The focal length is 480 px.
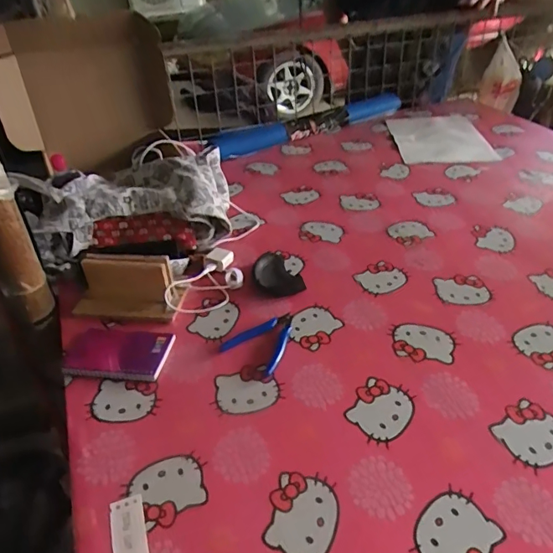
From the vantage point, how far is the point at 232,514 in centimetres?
48.4

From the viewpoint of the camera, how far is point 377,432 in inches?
21.69

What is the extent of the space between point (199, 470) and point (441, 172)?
825 mm

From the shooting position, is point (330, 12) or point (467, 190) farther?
point (330, 12)

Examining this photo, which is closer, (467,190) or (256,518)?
(256,518)

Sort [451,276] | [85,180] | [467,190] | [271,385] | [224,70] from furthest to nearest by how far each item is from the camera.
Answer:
[224,70] → [467,190] → [85,180] → [451,276] → [271,385]

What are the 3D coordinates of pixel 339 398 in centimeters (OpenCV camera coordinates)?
(7.7, 14.9, 58.9)

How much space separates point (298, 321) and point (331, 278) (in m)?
0.12

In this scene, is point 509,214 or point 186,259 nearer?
point 186,259

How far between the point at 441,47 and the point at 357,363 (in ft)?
4.05

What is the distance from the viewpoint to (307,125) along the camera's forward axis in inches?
49.36

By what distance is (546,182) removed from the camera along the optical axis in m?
1.02

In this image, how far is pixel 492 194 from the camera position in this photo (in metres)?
0.96

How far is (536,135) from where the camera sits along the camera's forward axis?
1215mm

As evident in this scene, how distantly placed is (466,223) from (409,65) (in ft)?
2.41

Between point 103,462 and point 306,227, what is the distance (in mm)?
535

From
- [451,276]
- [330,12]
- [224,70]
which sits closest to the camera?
[451,276]

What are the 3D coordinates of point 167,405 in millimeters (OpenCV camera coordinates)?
(-136, 160, 600)

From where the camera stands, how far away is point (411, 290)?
748 mm

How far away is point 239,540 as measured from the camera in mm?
464

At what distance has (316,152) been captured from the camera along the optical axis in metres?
1.20

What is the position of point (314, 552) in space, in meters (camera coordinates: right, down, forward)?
(0.036, 0.259, 0.452)

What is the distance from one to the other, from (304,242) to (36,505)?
3.623 feet
